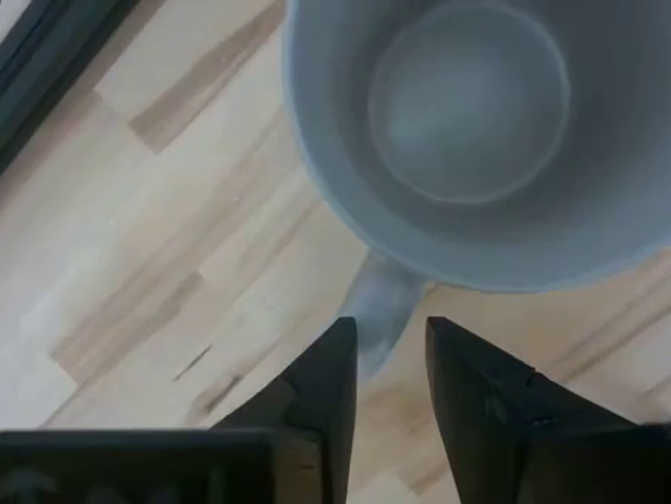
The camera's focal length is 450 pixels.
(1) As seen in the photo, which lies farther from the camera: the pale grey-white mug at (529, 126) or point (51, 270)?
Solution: Point (51, 270).
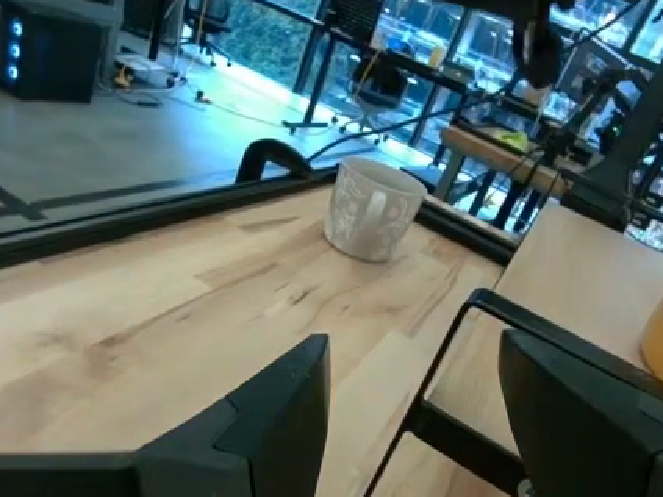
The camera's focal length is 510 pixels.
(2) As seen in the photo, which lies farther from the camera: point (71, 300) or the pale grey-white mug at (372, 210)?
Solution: The pale grey-white mug at (372, 210).
